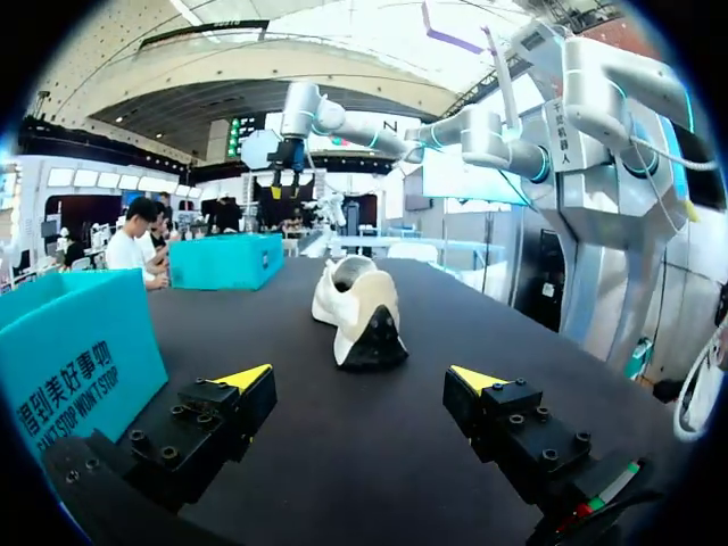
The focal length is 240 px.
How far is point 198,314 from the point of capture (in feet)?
1.373

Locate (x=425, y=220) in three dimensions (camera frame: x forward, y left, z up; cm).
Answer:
(600.9, -167.5, 152.7)

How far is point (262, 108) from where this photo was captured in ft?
16.636

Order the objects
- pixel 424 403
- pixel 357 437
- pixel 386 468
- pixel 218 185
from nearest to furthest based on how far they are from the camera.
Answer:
pixel 386 468 < pixel 357 437 < pixel 424 403 < pixel 218 185

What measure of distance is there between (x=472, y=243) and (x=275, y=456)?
9.462 feet

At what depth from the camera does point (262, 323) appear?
1.344 feet

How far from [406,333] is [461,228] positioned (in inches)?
181.93

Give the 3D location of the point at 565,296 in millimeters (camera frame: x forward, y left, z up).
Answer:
(625, -725, -63)

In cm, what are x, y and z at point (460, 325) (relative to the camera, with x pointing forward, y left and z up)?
(42.8, -18.8, -9.0)

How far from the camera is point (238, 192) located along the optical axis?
20.690ft

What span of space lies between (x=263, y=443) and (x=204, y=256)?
0.575m

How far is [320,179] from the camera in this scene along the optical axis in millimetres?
7020

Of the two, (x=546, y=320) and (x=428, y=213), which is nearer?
(x=546, y=320)

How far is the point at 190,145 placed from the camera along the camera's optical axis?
551.1 cm

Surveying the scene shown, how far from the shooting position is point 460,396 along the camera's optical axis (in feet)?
0.297

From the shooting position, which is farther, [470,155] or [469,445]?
[470,155]

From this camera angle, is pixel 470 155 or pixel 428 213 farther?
pixel 428 213

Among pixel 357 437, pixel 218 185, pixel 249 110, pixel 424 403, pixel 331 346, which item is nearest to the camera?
pixel 357 437

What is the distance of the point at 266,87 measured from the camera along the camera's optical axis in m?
4.210

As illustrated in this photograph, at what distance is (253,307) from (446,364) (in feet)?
1.324

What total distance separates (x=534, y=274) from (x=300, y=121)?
2.047 m

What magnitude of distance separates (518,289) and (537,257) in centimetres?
32.7

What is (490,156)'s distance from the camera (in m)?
0.511
